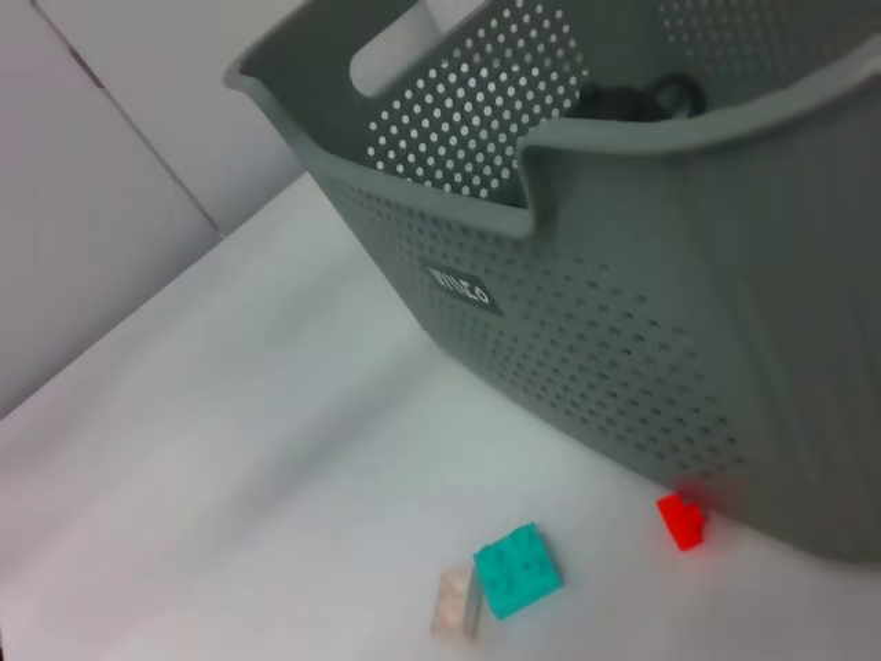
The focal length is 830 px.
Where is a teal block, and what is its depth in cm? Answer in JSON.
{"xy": [515, 568], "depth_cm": 35.6}
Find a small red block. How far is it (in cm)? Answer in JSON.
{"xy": [683, 517], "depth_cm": 33.0}
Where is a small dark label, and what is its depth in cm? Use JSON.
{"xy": [465, 288], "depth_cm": 34.6}
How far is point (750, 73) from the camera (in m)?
0.498
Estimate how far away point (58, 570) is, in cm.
54.8
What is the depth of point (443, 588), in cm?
37.2
